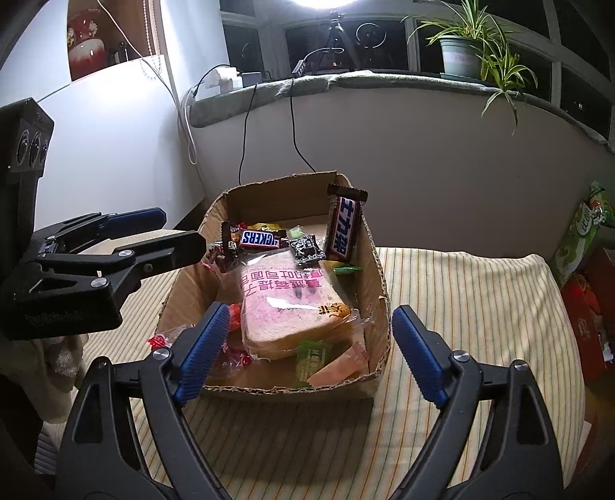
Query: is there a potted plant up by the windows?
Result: yes, there's a leafy green plant in a pot on the ledge.
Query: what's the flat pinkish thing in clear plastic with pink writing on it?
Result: a packaged slice of bread
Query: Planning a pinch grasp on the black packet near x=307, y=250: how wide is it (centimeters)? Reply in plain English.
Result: roughly 2.5 cm
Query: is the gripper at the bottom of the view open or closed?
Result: it's open, with its two fingers spread wide apart.
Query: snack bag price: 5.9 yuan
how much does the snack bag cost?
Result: the snack bag costs 5.9 yuan.
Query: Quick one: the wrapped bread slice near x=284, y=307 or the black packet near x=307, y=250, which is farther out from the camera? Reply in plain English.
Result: That's the black packet.
